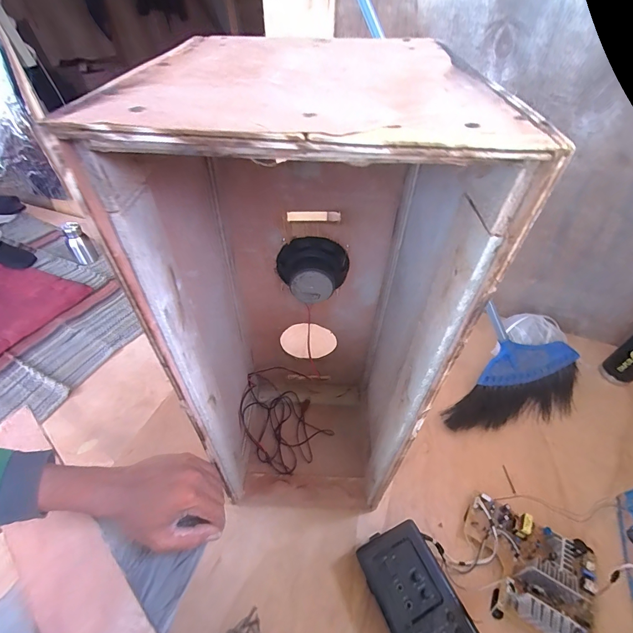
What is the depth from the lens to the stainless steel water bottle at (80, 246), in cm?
112.7
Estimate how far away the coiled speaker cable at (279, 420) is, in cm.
68.3
